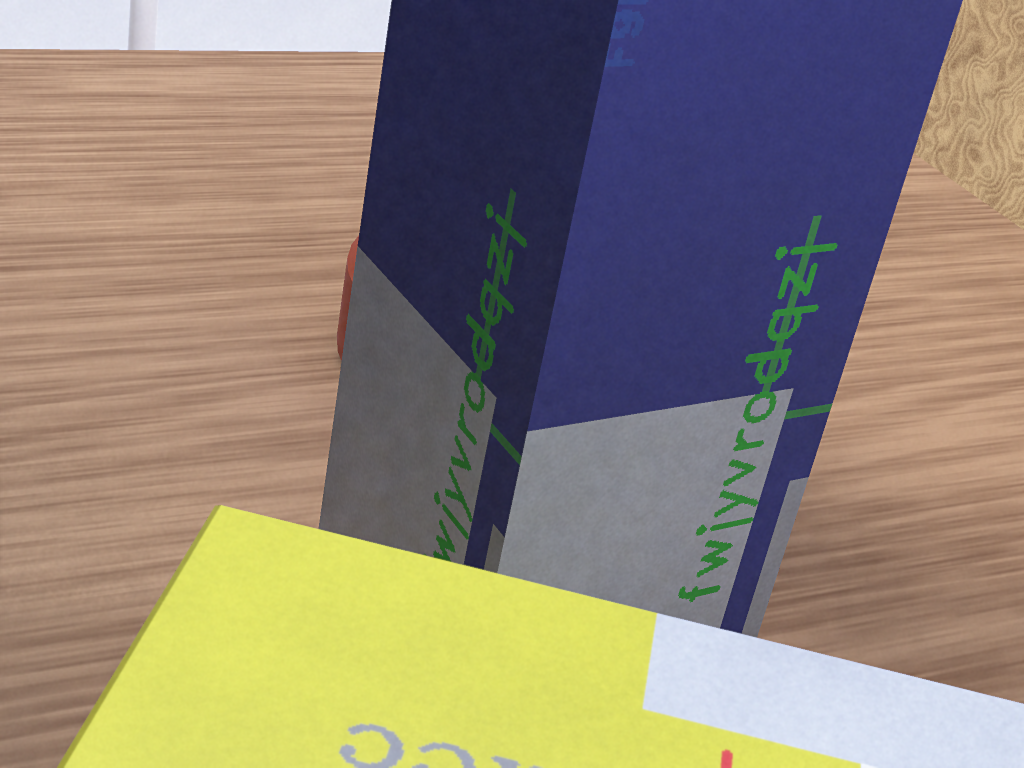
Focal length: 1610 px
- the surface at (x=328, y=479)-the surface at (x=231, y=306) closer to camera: The surface at (x=328, y=479).
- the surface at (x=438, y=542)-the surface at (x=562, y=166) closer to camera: The surface at (x=562, y=166).
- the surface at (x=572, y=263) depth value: 9.8 in.
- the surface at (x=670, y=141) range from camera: 9.7 in.
